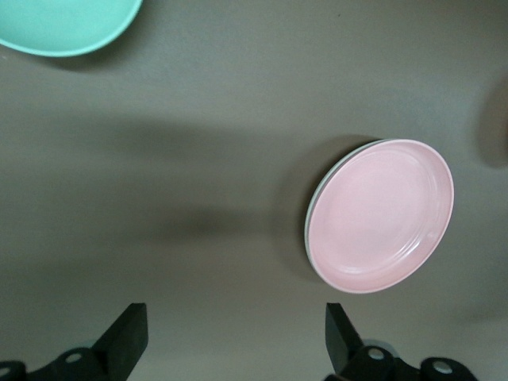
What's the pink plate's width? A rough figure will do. About 20 cm
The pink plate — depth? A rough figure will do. About 38 cm
